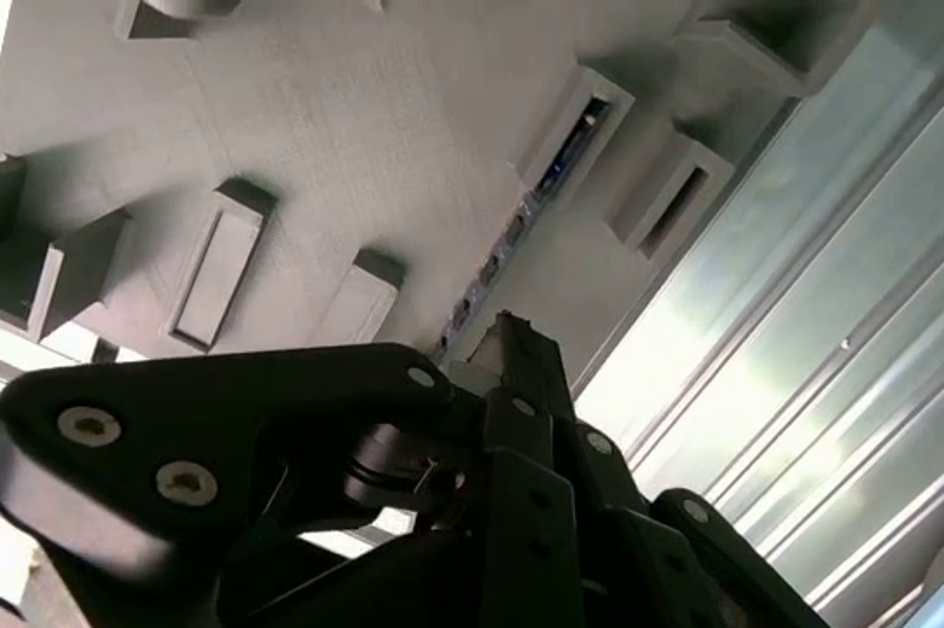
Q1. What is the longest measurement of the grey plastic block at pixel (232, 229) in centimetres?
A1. 5.8 centimeters.

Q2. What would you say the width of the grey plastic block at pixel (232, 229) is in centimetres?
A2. 1.7 centimeters.

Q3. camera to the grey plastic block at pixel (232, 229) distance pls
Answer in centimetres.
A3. 21.5 centimeters.

